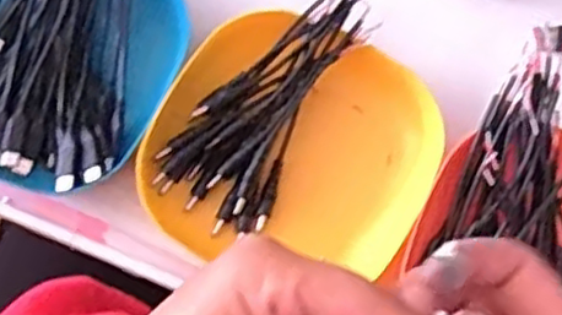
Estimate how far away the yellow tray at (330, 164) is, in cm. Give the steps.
Edge pixels: (169, 90), (420, 214)
True span ≈ 14.9 cm
Span in the image = √((420 − 169)² + (214 − 90)²) = 280 px
Focal length ≈ 830 px
Depth = focal length × true span ÷ span in the image = 830 × 14.9 ÷ 280 = 44.2 cm
